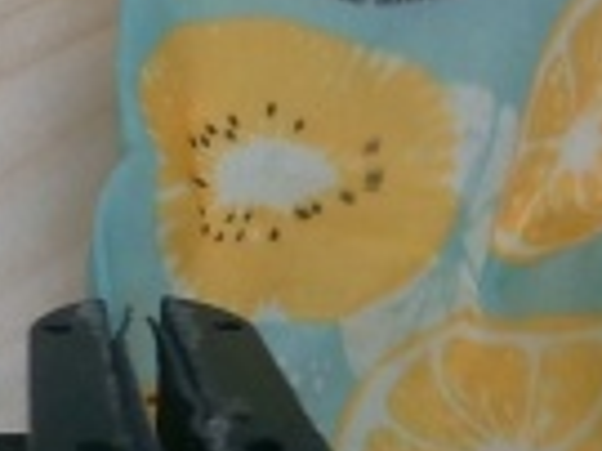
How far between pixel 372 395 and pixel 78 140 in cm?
5.7

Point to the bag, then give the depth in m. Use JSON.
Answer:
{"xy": [564, 225], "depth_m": 0.166}

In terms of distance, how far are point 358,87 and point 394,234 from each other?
2.6 centimetres

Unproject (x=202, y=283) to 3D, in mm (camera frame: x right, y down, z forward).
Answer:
(-14, 8, 134)

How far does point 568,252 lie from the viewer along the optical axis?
16.2 centimetres

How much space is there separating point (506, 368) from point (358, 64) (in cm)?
5.4

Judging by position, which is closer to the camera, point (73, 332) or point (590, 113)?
point (73, 332)

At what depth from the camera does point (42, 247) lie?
13.7cm

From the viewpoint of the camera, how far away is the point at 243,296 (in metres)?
0.135

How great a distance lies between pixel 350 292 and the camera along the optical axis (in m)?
0.143

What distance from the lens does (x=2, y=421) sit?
0.126 meters

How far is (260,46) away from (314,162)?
0.021 meters

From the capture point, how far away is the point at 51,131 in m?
0.146

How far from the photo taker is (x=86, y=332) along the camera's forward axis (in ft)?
0.316

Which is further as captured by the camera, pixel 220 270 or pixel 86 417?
pixel 220 270

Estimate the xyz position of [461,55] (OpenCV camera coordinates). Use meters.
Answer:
(0.025, -0.027, 0.173)

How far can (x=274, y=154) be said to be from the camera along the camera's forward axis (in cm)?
15.1

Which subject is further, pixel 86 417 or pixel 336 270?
pixel 336 270
